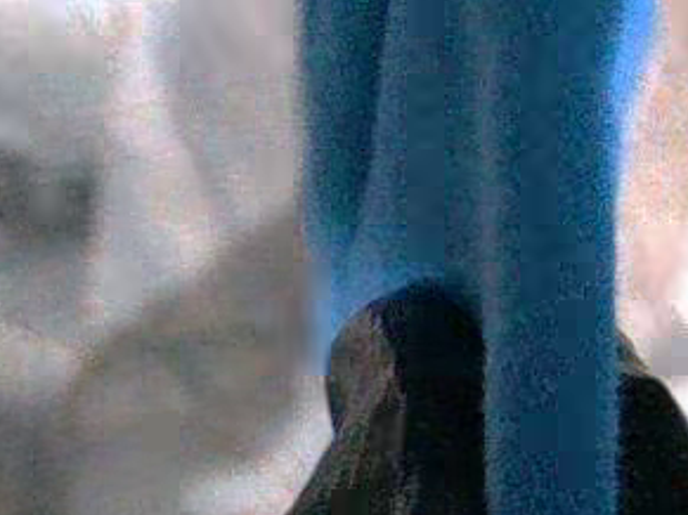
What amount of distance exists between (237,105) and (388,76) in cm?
61.8

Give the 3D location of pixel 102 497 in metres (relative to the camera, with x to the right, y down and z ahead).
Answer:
(-0.164, 0.164, 0.654)

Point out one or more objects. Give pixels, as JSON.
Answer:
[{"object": "blue hanger", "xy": [490, 79]}]

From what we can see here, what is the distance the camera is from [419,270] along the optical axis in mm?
96

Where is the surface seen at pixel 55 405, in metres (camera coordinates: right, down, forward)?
(-0.197, 0.102, 0.664)

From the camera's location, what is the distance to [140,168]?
0.70 metres

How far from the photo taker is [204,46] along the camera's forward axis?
715 mm

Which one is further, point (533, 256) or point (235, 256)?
point (235, 256)

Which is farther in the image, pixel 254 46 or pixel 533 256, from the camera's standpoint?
pixel 254 46

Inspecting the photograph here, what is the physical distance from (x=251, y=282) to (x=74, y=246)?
4.94 inches

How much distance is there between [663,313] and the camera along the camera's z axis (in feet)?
2.35

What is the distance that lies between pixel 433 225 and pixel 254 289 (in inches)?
23.53

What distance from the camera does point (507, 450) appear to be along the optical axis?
0.196ft

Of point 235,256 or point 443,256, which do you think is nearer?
point 443,256

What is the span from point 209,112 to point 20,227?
0.509ft

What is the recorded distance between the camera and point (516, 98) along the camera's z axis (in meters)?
0.07

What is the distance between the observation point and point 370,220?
4.41 inches

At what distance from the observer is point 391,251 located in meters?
0.10
